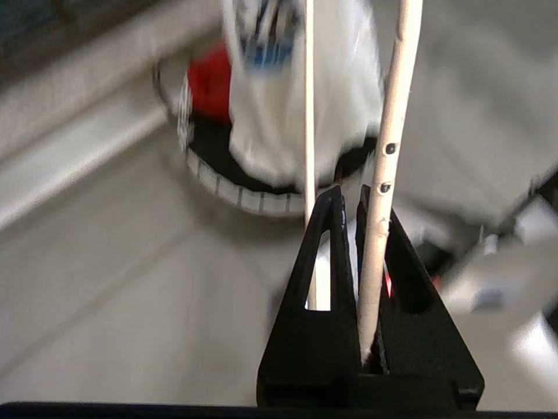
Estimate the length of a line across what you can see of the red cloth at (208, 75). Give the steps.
Physical size ≈ 11.8 cm
Endpoints: (208, 117), (209, 52)
Size in pixels = √((209 − 208)² + (117 − 52)²) = 65 px
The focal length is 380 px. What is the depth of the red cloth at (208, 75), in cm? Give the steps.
Depth = focal length × physical size / size in pixels = 380 × 11.8 / 65 = 69.0 cm
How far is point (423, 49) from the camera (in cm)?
112.6
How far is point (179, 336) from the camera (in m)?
0.876
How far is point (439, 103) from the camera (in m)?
1.073
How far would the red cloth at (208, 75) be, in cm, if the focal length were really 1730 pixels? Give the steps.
Depth = focal length × physical size / size in pixels = 1730 × 11.8 / 65 = 314.1 cm
